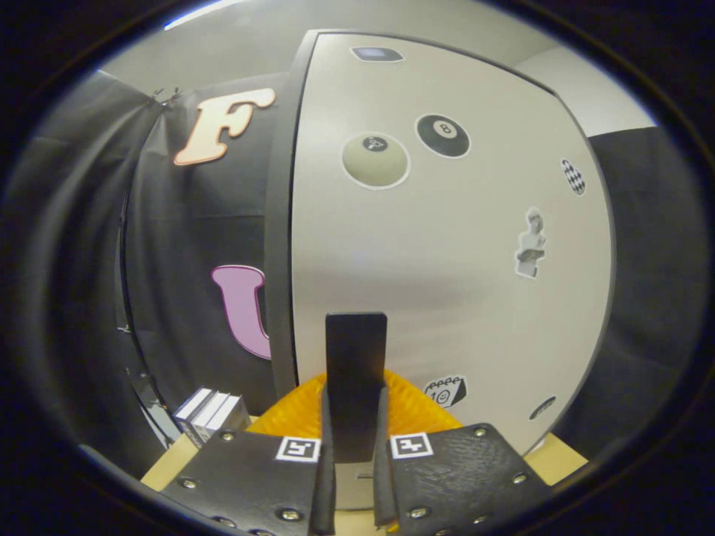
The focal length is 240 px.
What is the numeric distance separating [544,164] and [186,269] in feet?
2.267

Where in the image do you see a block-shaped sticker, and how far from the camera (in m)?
[445,391], 0.166 m

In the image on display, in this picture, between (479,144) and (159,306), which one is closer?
(479,144)

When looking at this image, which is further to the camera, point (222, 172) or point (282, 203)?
point (222, 172)

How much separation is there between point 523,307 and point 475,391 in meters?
0.094

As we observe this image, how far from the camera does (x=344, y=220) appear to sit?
154 mm

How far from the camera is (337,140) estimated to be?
15.1cm

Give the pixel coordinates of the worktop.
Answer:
[167, 465]

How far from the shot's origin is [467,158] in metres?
0.164

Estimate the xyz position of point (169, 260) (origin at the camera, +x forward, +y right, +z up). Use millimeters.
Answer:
(474, -463, 28)

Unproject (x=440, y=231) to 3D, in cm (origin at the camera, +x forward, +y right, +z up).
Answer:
(16.2, 5.8, 2.9)

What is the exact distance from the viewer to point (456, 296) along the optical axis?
165 millimetres

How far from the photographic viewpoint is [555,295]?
180mm

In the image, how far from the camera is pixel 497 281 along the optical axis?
17.0 cm

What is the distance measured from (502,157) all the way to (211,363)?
71.6cm

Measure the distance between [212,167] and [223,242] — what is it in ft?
0.774

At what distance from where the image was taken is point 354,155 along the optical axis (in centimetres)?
15.3

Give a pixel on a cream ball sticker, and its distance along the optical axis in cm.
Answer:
[375,160], 15.5 cm

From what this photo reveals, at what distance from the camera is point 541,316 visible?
0.179 meters

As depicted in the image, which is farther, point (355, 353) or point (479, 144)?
point (479, 144)

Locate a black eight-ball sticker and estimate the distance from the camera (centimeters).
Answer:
[442, 135], 16.1 centimeters
